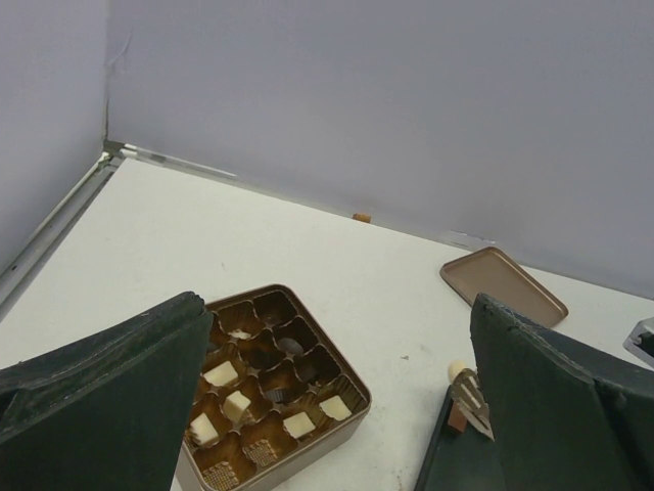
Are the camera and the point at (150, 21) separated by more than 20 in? Yes.
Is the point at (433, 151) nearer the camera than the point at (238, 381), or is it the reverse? The point at (238, 381) is the nearer one.
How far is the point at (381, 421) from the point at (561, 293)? The distance is about 20 in.
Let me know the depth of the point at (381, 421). 19 in.
